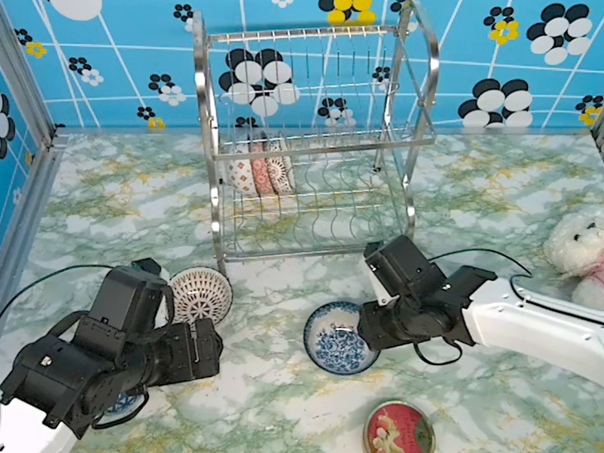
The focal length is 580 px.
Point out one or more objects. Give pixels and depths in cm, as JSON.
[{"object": "green patterned white bowl", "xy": [240, 169], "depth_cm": 98.8}, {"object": "black leaf patterned bowl", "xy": [264, 185], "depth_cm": 100.2}, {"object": "red gold round tin", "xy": [399, 439], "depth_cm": 80.6}]
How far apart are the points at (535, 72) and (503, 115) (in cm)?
13.9
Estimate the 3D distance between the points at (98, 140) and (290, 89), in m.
0.419
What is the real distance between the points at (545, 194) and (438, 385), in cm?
45.7
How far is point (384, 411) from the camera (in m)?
0.828
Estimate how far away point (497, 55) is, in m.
1.125
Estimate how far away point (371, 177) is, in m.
1.135
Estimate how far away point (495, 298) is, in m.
0.612
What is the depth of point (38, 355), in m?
0.512
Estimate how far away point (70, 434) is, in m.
0.493
